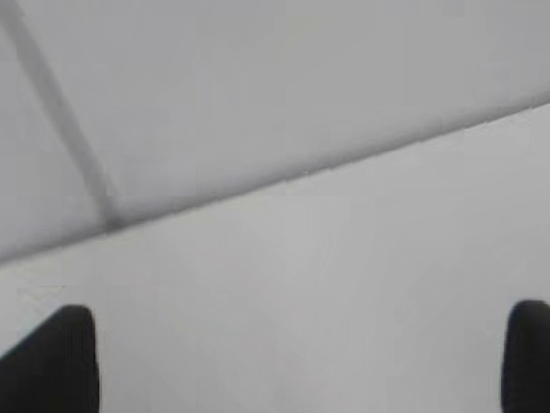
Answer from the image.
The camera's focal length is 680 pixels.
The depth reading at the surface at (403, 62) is 44.1 cm.
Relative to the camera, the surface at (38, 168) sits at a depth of 43.1 cm.
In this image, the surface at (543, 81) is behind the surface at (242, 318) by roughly 9.7 cm.
